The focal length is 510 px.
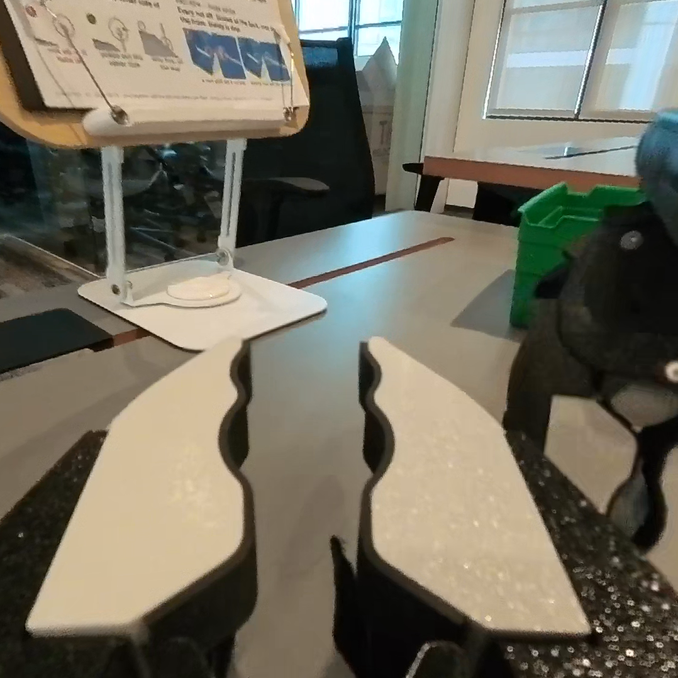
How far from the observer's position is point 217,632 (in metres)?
0.07

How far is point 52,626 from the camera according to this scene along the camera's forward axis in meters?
0.06

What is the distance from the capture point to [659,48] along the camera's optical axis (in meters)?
3.62

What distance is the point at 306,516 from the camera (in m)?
0.24

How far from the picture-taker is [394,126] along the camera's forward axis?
4.37 meters

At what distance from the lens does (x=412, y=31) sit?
413.6 centimetres

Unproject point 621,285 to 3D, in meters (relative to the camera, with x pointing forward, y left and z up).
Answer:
(0.169, -0.087, 0.016)

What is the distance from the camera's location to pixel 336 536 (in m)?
0.23

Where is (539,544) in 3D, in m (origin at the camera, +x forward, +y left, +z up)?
(0.073, -0.028, -0.030)

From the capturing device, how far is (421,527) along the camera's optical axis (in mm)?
75

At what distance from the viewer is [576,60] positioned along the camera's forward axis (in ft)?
12.87
